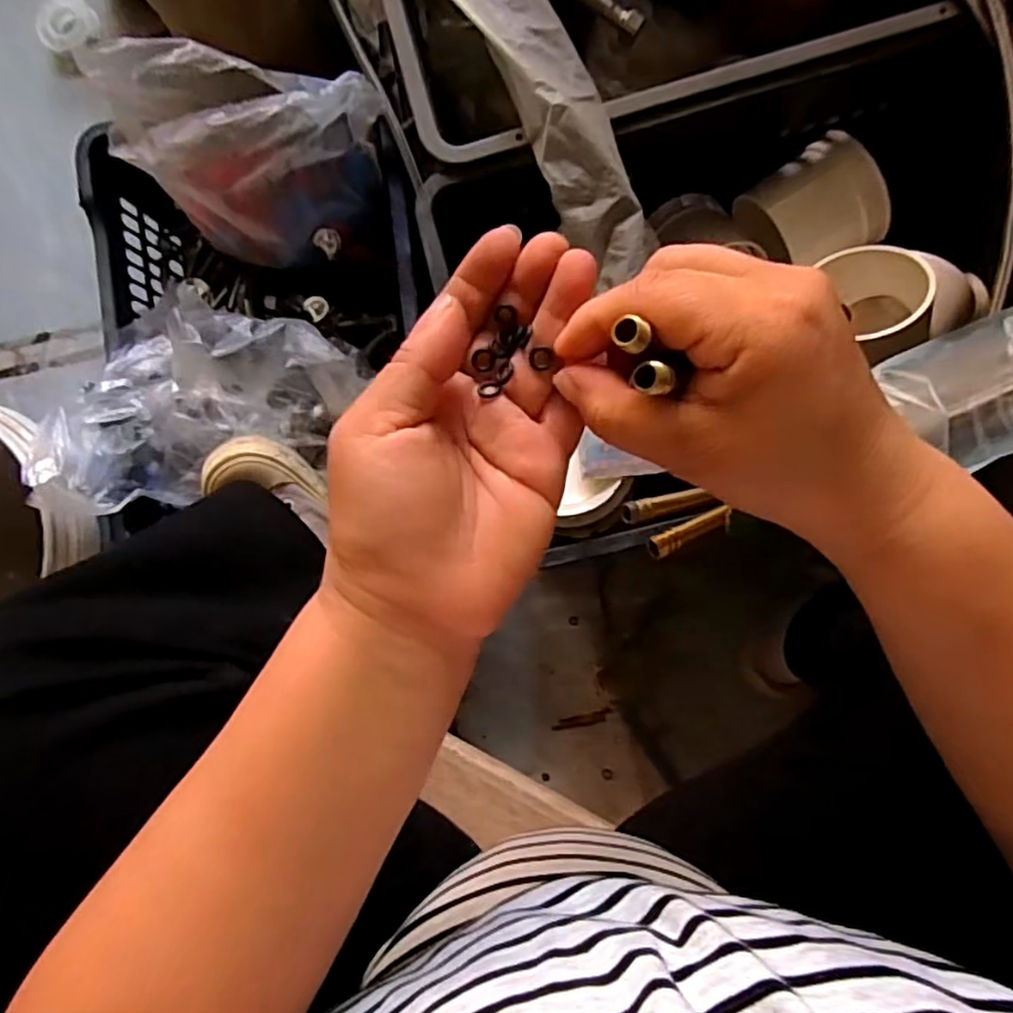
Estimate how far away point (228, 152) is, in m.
0.54
